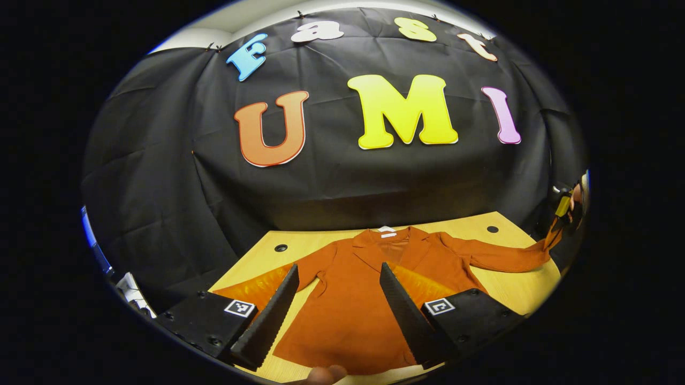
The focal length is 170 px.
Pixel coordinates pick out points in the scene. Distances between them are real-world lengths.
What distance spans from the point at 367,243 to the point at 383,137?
403 millimetres

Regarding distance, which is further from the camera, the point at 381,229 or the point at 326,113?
the point at 381,229

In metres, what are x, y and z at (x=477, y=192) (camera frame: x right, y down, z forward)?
(0.535, -0.017, 0.518)

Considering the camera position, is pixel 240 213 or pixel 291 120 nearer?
pixel 291 120

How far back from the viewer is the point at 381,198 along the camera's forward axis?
0.578 metres

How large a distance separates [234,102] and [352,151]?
0.569 m

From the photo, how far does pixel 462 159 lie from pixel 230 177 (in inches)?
34.58

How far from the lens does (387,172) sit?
531mm

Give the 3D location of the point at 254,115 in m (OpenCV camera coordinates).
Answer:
(-0.332, -0.352, 0.526)

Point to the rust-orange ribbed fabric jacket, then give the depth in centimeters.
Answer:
(369, 283), 37.0 centimeters

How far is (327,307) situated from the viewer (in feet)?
1.004

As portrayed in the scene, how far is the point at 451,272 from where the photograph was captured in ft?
1.112

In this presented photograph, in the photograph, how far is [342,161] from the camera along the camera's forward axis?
53.6 cm

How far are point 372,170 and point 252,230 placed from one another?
63.5 centimetres

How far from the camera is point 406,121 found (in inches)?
18.48

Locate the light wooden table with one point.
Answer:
(514, 291)

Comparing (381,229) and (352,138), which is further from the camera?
(381,229)

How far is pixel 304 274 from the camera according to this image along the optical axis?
43.3 centimetres

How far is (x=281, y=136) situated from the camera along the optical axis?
1.765ft
